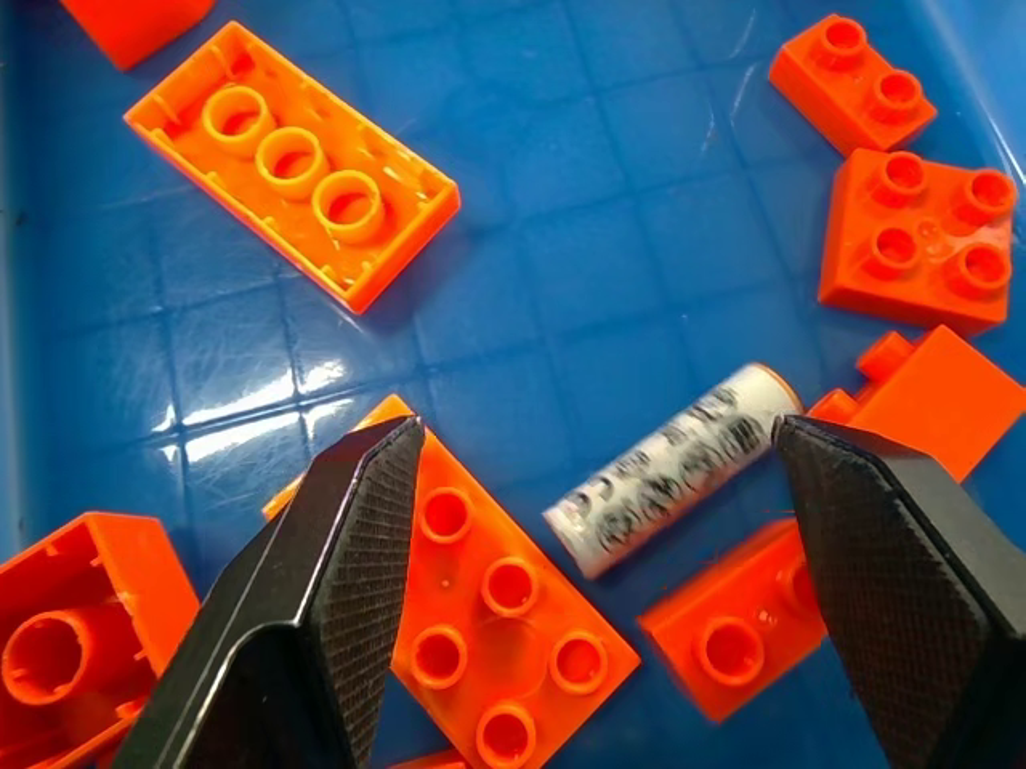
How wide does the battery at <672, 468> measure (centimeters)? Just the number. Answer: 1.4
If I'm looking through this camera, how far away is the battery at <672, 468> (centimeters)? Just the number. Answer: 11.2
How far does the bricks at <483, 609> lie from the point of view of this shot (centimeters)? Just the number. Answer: 10.6
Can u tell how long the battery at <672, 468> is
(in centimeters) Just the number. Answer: 5.1
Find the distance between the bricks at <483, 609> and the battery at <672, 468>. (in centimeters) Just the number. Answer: 4.1
